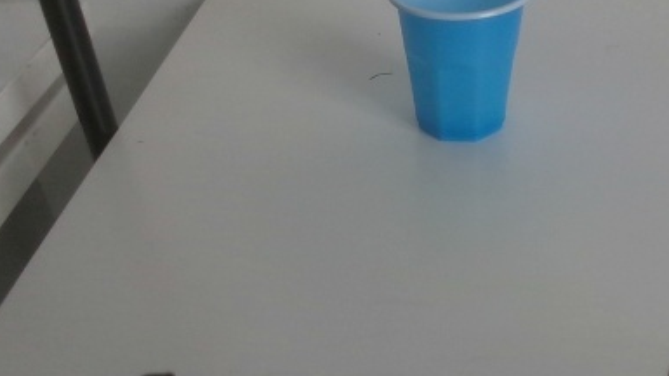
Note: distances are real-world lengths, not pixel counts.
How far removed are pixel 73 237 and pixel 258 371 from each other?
0.441ft

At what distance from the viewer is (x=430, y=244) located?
0.347 metres

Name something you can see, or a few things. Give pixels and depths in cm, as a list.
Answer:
- dark pole (59, 20): 42.6 cm

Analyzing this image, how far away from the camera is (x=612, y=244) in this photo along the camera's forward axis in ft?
1.091

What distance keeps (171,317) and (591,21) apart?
1.173 ft

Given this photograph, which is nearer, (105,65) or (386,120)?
(386,120)

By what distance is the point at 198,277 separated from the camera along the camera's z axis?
0.347 meters

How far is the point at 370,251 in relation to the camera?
0.347m

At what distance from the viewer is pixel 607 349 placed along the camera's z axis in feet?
0.926

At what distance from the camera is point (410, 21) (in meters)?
0.382

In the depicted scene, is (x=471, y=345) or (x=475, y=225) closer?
(x=471, y=345)

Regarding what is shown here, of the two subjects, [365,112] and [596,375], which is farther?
[365,112]

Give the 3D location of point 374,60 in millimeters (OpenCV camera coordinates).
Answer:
(26, -83, 513)

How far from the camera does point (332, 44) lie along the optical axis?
53.7cm

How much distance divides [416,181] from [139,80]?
0.384 meters

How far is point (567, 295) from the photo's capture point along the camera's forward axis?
30.9cm

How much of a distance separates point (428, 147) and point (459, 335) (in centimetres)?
14.4

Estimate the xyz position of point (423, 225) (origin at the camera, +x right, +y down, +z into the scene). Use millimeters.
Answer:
(41, 17, 359)
